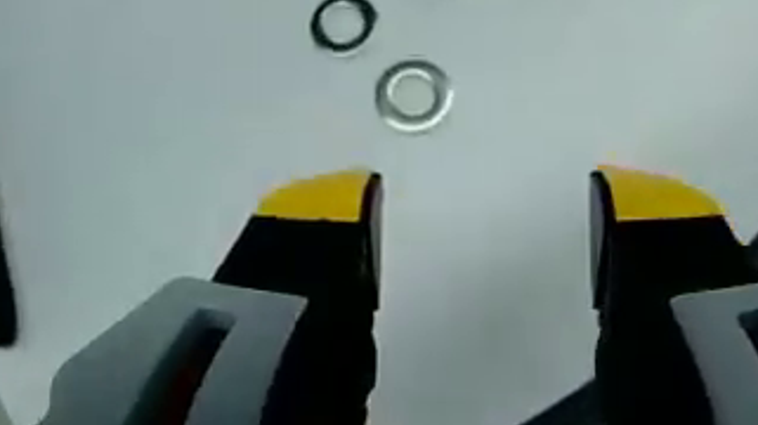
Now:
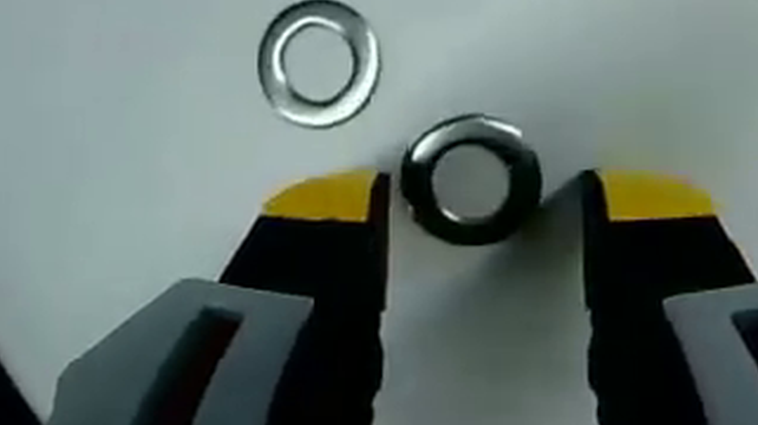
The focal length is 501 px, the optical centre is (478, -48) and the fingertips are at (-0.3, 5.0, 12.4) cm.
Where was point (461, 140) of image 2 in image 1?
[411, 75]
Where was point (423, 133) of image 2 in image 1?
[393, 71]
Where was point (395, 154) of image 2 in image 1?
[376, 80]
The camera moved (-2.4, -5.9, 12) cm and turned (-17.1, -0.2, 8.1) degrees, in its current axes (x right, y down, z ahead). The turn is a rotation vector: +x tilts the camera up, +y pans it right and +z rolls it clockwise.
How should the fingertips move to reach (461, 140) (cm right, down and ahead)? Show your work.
Match in image 1: (411, 75)
Lens distortion: small
Corrected for the turn = (411, 75) rotated by (17.1, 0.2, -8.1) degrees = (422, -69)
Parallax in y = -69 - 140 = -209 px
Pixels from centre = -69 - (-48) = -21 px
Depth = (focal length * move down - pixels from centre * move ahead) / parallax = (501 * (-5.9) - (-21) * 12) / (-209) = (-2955.9 - (-252)) / (-209) = -2703.9 / (-209) = 12.9 cm
Right of the camera ~ -0.5 cm
Down from the camera ~ 5.1 cm
Offset = (right, down, depth) - fingertips = (-0.5, 5.1, 12.9) - (-0.3, 5.0, 12.4) = (-0.2, 0.1, 0.5) cm
Between the fingers? maybe
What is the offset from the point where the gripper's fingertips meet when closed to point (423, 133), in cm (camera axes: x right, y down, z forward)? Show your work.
Match in image 1: (393, 71)
Lens distortion: small
Corrected for the turn = (393, 71) rotated by (17.1, 0.2, -8.1) degrees = (404, -70)
Parallax in y = -70 - 133 = -203 px
Pixels from centre = -70 - (-48) = -22 px
Depth = (focal length * move down - pixels from centre * move ahead) / parallax = (501 * (-5.9) - (-22) * 12) / (-203) = (-2955.9 - (-264)) / (-203) = -2691.9 / (-203) = 13.3 cm
Right of the camera ~ -1.5 cm
Down from the camera ~ 5.1 cm
Offset = (right, down, depth) - fingertips = (-1.5, 5.1, 13.3) - (-0.3, 5.0, 12.4) = (-1.2, 0.1, 0.9) cm
Between the fingers? maybe
